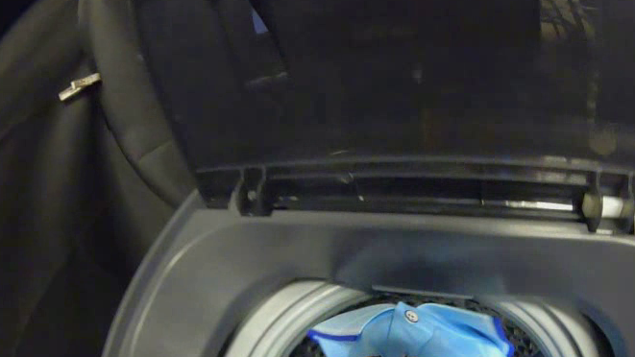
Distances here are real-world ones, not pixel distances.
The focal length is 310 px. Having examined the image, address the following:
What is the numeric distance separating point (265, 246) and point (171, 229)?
0.081m

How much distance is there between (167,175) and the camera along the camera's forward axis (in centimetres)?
77.5

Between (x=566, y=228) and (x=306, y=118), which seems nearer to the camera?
(x=566, y=228)

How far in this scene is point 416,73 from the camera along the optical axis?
0.477 ft

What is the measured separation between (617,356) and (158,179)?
0.923 metres

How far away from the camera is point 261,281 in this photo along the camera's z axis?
0.812 ft

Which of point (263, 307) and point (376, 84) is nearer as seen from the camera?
point (376, 84)

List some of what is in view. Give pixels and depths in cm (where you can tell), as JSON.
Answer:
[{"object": "washing machine lid", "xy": [426, 41], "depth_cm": 13.4}, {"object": "clothes", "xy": [445, 344]}, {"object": "drum", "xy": [262, 348], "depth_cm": 20.9}]

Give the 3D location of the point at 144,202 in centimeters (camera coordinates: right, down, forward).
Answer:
(-48.6, 4.6, 78.2)

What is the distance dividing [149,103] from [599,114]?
2.670ft

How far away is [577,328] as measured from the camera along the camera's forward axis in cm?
12.9

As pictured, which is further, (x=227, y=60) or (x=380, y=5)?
(x=227, y=60)

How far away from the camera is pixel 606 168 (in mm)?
112

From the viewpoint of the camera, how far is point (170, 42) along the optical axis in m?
0.186

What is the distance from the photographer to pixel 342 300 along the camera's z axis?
22.7cm

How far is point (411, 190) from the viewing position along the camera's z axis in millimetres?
177

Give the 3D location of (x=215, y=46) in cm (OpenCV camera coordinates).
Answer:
(-7.0, -9.8, 17.8)

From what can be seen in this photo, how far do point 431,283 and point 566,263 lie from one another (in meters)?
0.089
